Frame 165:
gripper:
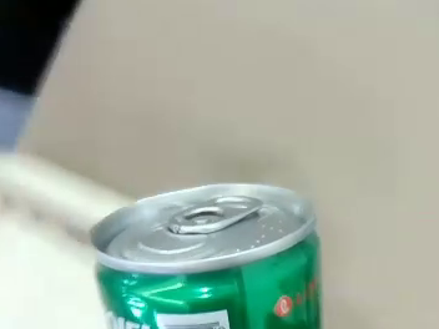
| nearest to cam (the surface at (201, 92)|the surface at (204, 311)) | surface at (204, 311) |
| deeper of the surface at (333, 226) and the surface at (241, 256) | surface at (333, 226) |
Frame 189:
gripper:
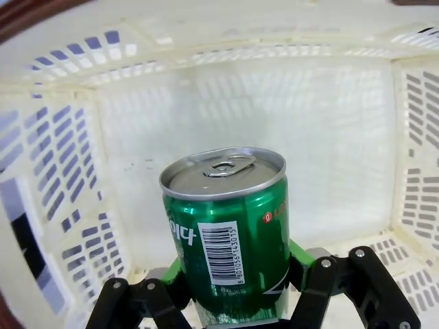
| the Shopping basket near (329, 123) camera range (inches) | 10.2 |
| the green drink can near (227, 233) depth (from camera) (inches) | 3.5 |
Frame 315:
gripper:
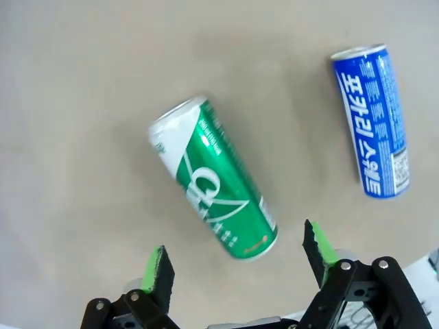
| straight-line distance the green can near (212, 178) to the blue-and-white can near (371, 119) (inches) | 5.3 |
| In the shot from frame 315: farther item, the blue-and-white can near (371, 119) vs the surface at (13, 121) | surface at (13, 121) |
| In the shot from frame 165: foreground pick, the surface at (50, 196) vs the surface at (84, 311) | surface at (50, 196) |
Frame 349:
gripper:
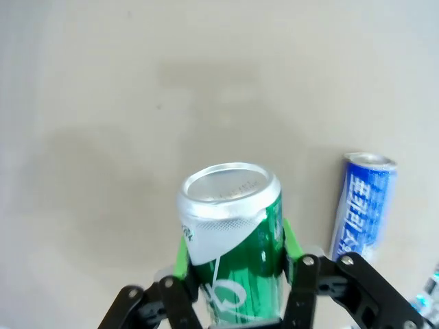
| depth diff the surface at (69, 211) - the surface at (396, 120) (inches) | -1.4 |
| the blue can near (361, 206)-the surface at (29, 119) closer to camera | surface at (29, 119) |
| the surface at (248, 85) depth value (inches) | 7.8 |
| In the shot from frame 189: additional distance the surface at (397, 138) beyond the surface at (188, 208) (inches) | 6.6 |
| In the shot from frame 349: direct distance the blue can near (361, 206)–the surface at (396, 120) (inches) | 4.8 |
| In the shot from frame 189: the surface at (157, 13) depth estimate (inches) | 3.4 |
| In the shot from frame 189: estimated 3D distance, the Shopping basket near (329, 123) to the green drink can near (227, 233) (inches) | 8.7 |
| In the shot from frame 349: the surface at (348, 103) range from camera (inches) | 8.7 |
